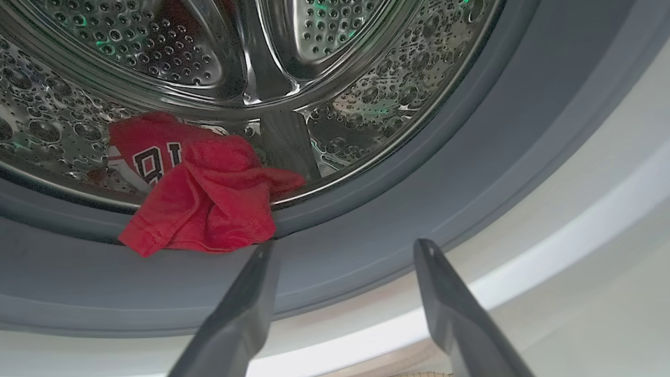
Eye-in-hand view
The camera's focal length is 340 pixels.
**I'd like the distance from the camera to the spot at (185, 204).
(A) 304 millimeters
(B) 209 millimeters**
B

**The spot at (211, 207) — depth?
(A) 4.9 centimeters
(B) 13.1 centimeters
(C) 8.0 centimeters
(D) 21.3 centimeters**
D

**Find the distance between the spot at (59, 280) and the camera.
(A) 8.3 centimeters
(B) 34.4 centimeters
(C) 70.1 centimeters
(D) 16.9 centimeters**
D

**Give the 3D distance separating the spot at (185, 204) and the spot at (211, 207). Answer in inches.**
0.6 inches

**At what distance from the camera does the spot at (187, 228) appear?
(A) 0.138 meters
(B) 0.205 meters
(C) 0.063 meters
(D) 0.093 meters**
B

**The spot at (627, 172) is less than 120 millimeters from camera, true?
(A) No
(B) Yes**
A

